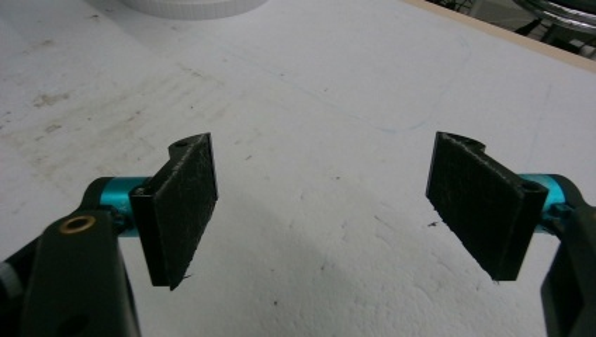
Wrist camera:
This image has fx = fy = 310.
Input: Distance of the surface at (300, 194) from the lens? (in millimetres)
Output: 176 mm
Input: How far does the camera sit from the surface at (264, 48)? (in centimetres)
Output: 26.4 cm
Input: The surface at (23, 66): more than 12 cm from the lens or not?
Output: yep
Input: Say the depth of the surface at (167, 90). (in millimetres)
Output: 223 mm
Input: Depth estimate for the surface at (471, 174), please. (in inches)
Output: 3.6 in
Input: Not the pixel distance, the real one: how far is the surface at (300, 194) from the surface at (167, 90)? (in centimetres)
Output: 12.9 cm
